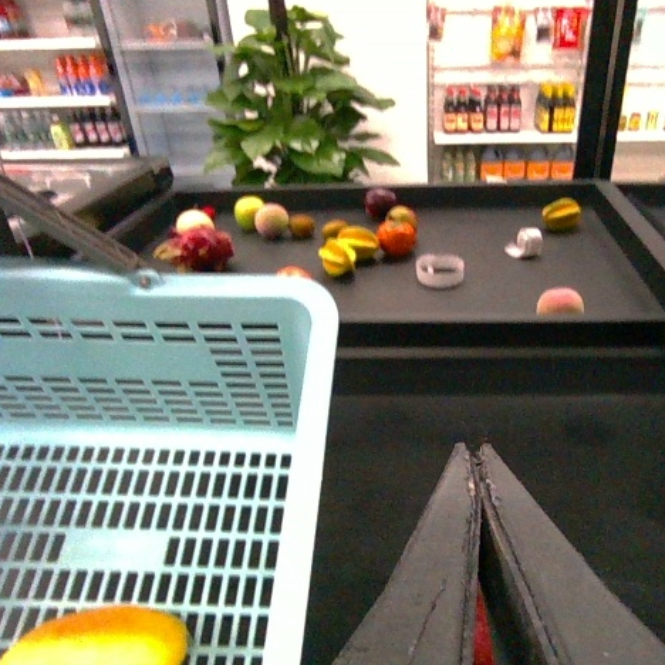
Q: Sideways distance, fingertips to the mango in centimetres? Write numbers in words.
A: left: twenty-two centimetres
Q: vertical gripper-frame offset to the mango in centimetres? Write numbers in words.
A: down: thirty centimetres
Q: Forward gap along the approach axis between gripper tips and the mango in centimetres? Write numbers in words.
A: fifteen centimetres
